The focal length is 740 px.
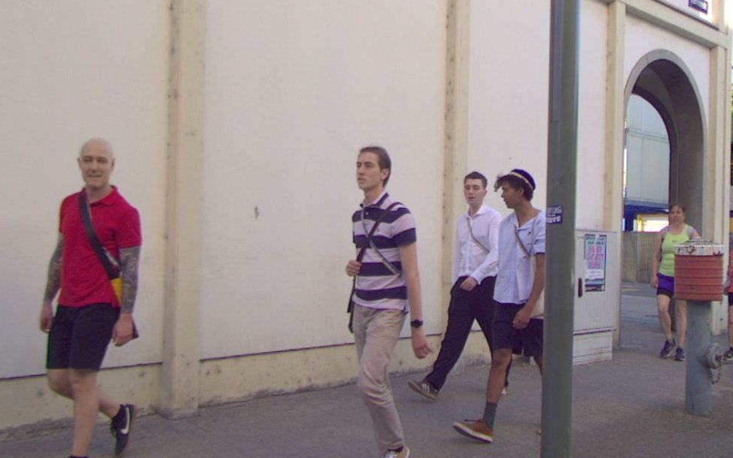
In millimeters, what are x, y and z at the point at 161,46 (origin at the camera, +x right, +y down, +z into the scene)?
(-1420, -1228, 5297)

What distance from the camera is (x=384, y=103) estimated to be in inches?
260

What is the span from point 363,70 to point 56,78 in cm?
253

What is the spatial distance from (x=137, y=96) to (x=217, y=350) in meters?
1.83

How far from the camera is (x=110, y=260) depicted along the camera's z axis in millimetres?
4131

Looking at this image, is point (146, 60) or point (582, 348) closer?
point (146, 60)

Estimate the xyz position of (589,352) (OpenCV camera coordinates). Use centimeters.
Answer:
(239, 128, 779)

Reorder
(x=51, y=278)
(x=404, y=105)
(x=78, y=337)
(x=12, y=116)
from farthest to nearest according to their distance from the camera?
(x=404, y=105) > (x=12, y=116) > (x=51, y=278) > (x=78, y=337)

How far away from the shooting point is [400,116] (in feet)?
22.0

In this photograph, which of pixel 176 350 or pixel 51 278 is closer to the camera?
pixel 51 278

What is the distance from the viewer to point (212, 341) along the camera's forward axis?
5.55 meters

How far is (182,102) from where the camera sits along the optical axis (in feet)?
17.3

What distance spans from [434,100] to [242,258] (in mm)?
2482

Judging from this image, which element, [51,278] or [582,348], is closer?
[51,278]

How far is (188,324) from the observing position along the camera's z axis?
529 cm

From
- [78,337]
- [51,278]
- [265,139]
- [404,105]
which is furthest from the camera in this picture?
[404,105]

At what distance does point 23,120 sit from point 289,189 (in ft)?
6.50

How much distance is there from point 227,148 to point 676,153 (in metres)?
8.03

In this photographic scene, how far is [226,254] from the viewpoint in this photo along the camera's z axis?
5.62m

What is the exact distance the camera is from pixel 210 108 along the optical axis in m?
5.54

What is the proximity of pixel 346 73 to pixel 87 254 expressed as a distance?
293 cm

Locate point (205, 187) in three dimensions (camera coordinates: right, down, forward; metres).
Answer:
(-1.17, -0.29, 5.52)

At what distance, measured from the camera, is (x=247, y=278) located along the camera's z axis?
5.74m
